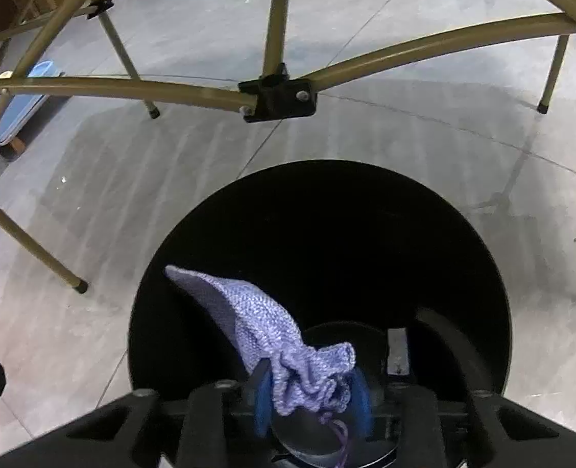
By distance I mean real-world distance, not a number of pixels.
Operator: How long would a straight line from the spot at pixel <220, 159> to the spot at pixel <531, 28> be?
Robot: 574mm
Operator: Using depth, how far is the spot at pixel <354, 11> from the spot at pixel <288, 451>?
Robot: 1062mm
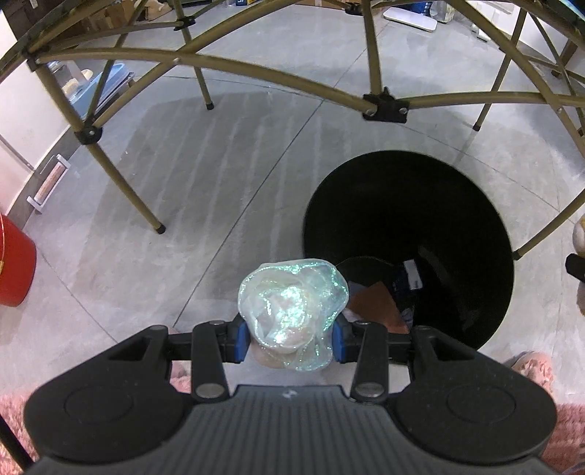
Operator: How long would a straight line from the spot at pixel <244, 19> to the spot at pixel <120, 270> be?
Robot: 565mm
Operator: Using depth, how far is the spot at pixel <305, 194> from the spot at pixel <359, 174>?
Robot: 296mm
